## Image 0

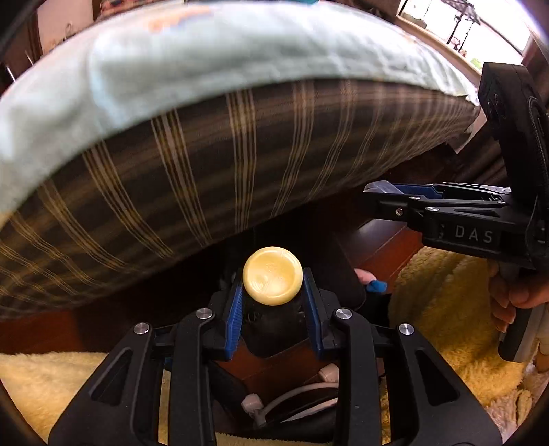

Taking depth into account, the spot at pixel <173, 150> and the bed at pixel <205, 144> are 1.8 centimetres apart.
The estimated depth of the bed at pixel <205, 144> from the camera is 10.2 centimetres.
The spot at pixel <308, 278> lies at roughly 10.4 centimetres from the camera.
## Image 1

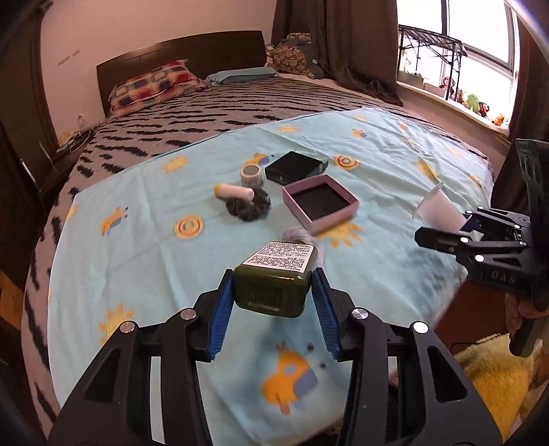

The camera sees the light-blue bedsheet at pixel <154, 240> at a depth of 25.2 centimetres.
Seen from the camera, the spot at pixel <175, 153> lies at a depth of 44.7 centimetres.
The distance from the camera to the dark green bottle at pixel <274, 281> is 10.5 centimetres.
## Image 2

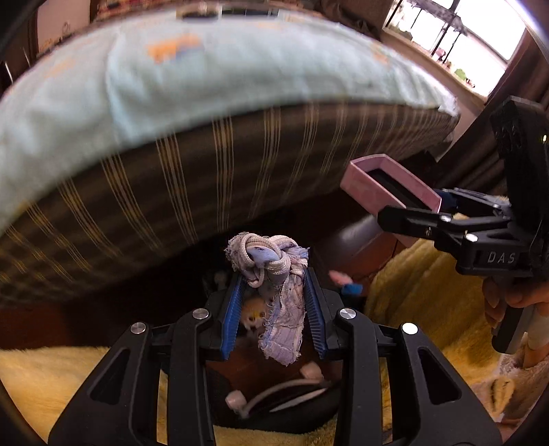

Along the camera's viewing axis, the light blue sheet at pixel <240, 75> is 11.7 centimetres out.
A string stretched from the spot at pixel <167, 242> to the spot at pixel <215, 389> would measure 37.1 centimetres.
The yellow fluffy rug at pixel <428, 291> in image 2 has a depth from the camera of 22.3 centimetres.
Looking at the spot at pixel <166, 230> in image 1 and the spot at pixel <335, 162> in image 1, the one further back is the spot at pixel <335, 162> in image 1.
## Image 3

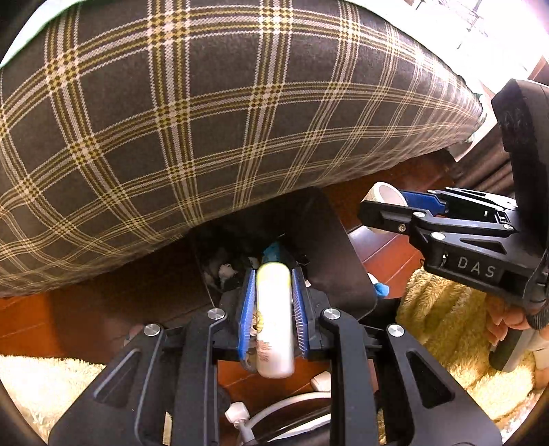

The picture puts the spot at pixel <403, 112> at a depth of 13.1 centimetres.
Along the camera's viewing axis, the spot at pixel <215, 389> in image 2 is 33.6 centimetres out.
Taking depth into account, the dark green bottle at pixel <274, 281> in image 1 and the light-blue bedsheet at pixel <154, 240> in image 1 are 21.9 centimetres apart.
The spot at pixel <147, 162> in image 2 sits 11.4 centimetres from the camera.
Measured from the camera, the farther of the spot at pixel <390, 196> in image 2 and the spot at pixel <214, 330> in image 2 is the spot at pixel <390, 196> in image 2.
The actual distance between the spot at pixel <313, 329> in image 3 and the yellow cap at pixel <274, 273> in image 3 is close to 4.3 centimetres.
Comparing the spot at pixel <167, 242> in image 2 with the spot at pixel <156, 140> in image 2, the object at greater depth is the spot at pixel <167, 242> in image 2.
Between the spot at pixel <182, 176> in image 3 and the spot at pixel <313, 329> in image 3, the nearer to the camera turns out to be the spot at pixel <313, 329> in image 3.
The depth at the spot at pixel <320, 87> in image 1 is 110.6 centimetres.
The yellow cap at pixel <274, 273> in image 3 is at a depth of 10.8 centimetres.
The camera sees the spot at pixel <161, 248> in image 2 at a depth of 20.3 centimetres.
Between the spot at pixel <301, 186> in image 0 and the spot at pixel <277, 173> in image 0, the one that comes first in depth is the spot at pixel <277, 173> in image 0.
